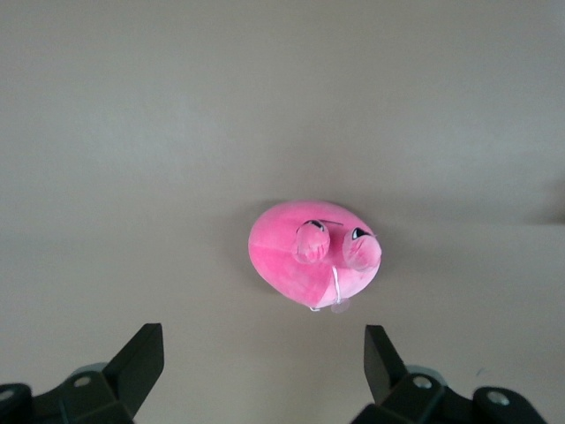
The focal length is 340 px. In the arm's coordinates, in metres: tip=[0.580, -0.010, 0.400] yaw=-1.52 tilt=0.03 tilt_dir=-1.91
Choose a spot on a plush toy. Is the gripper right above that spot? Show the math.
Plush toy: pixel (312, 249)
Spot straight below the gripper: (272, 242)
Error right in the picture: about 0.045 m
Error up in the picture: about 0.004 m
Picture right, in the arm's axes = (cos(yaw), sin(yaw)) = (cos(-1.52), sin(-1.52)) = (0.051, -0.999)
Picture up, in the arm's axes = (-sin(yaw), cos(yaw)) = (0.999, 0.051)
Move = error right * picture right + error up * picture up = 0.045 * (0.051, -0.999) + 0.004 * (0.999, 0.051) = (0.006, -0.045) m
New position = tip + move = (0.580, -0.010) + (0.006, -0.045) = (0.586, -0.055) m
Length of the move = sqrt(0.006^2 + (-0.045)^2) = 0.045 m
Lined up (within 0.02 m)? 0.045 >= 0.02, so no
